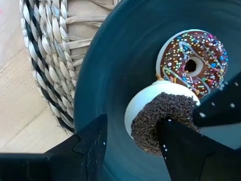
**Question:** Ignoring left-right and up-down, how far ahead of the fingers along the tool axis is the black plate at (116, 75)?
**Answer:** 0.017 meters

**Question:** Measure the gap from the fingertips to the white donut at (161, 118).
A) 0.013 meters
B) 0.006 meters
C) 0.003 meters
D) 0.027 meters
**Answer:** D) 0.027 meters

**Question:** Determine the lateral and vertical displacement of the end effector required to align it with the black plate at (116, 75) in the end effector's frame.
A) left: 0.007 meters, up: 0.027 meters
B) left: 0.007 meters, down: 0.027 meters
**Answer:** A) left: 0.007 meters, up: 0.027 meters

